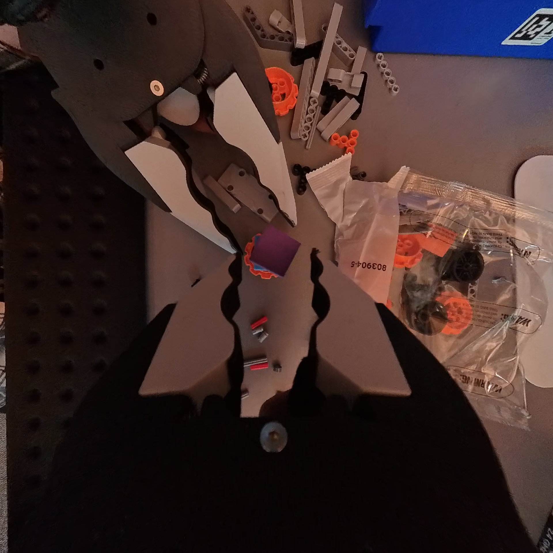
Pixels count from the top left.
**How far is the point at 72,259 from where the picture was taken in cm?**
17.6

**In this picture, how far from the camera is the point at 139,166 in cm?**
13.4

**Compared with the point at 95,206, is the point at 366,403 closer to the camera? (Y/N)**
Y

